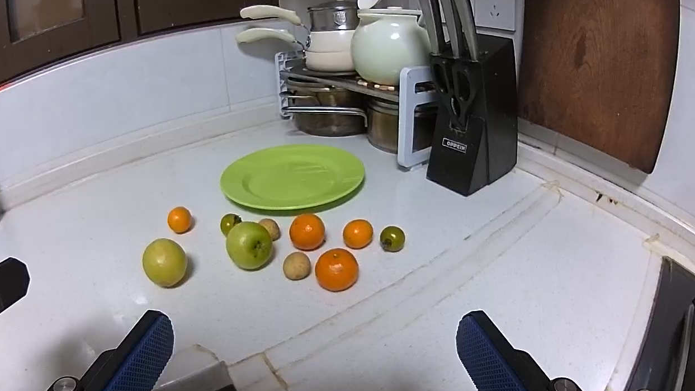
Question: If a detector's box slid from the knife block near x=476, y=136 onto the orange near x=336, y=270 by mistake, did it slide right or left?
Answer: left

Question: Split the photo with one vertical cut so the orange near x=336, y=270 and the knife block near x=476, y=136 land in different parts: is the orange near x=336, y=270 in the left or right part?
Answer: left

Question: Would the NumPy slice img[:, :img.shape[1] // 2] include the part of the cutting board near x=597, y=68?
Answer: no

Question: If the photo is revealed on screen with an upward wipe, which of the knife block near x=476, y=136 or the orange near x=336, y=270 shows up first?
Answer: the orange

